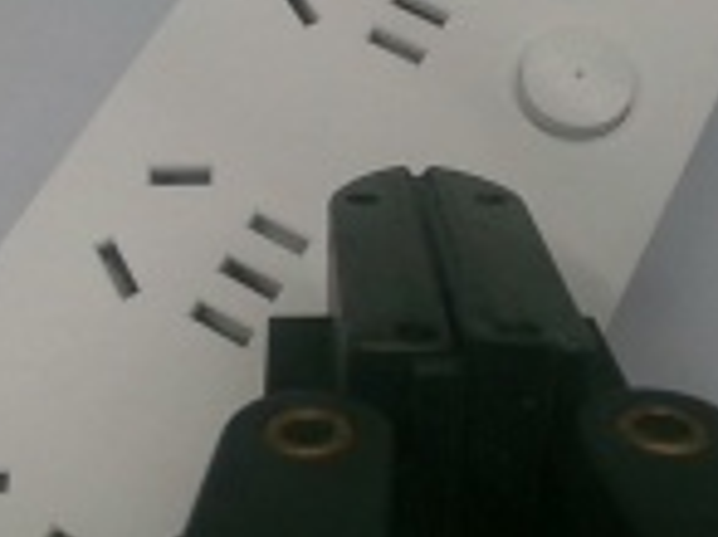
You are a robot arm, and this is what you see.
Give me the range from the camera to the spot at (427, 412).
73 millimeters

what is distance of the spot at (105, 500) to the camera
116 millimeters

Tell me how far into the scene the spot at (163, 329) sits, measured from the camera.
122 millimeters

What's the length of the vector from the spot at (471, 383) to the spot at (427, 412)?
4 millimeters

In three-dimensional space, how far apart are the spot at (232, 197) and the spot at (105, 500)?
38 millimeters

Judging by depth only, is the spot at (232, 197) nearer to the viewer than the spot at (344, 475)? Yes or no?
no

